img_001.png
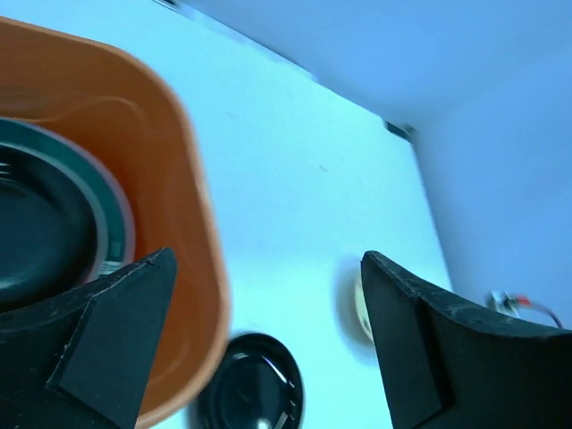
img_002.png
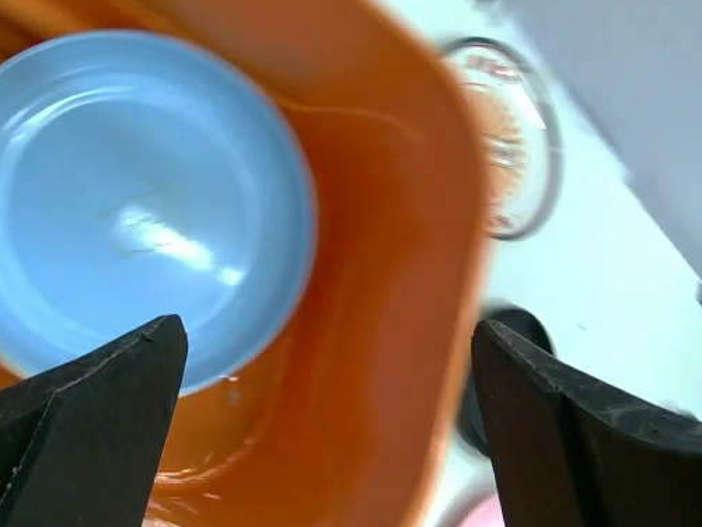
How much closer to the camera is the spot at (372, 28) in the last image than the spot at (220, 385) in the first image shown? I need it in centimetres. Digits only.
12

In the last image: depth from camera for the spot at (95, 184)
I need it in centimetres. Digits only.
31

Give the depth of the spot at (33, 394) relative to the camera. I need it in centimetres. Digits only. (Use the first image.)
7

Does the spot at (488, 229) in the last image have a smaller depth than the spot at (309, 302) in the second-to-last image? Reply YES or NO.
YES.

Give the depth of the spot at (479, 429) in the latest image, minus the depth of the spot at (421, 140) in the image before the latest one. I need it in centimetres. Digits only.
-51

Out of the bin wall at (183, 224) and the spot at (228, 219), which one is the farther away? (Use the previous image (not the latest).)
spot at (228, 219)

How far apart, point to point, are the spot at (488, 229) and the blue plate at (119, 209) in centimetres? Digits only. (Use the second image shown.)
21

